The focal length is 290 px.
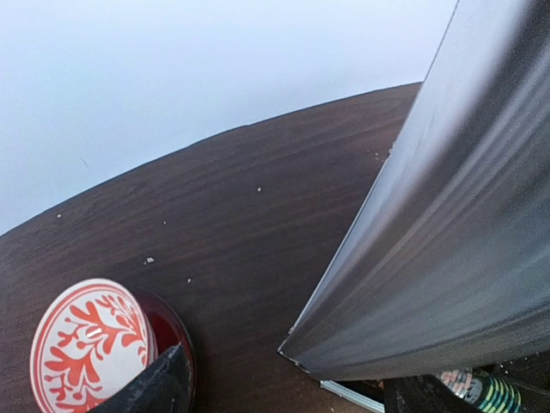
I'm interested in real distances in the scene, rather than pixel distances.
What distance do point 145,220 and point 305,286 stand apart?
0.198m

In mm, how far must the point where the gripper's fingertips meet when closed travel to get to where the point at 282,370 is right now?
117

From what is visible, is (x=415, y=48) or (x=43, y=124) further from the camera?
(x=415, y=48)

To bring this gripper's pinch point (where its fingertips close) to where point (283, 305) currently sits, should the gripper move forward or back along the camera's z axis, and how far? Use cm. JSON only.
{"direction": "forward", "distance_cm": 13.3}

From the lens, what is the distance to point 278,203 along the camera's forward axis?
297 millimetres

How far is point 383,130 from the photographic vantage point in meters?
0.354

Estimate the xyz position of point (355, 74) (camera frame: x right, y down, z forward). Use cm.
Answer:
(11.5, -22.1, 41.0)

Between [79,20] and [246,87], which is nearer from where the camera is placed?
[79,20]

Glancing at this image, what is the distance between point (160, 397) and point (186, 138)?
1.234ft

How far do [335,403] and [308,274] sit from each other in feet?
0.353

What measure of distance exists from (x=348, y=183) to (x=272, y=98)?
0.611 feet

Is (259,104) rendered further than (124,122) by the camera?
Yes

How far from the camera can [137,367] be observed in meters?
0.182

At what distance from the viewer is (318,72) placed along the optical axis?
0.390m

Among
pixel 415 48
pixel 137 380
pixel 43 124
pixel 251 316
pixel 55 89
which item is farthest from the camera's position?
pixel 415 48

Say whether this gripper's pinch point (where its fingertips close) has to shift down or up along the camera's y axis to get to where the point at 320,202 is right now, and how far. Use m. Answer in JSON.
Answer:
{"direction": "up", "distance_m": 0.065}

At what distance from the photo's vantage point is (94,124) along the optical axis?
0.323 meters

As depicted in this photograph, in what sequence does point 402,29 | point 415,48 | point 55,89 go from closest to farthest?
point 55,89, point 402,29, point 415,48

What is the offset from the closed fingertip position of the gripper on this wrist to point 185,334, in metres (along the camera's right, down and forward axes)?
(-0.076, 0.038, 0.107)

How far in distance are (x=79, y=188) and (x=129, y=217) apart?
0.482 ft

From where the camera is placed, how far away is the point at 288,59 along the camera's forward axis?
0.362 metres

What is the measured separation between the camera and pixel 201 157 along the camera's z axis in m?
0.368

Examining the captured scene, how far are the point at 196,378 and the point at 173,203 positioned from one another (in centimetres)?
19.9

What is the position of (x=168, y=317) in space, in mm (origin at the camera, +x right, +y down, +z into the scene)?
(-92, 81, 209)

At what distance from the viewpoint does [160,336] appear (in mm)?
199

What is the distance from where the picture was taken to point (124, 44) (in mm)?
272

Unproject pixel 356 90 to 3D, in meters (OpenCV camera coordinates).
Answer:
(0.120, -0.202, 0.431)
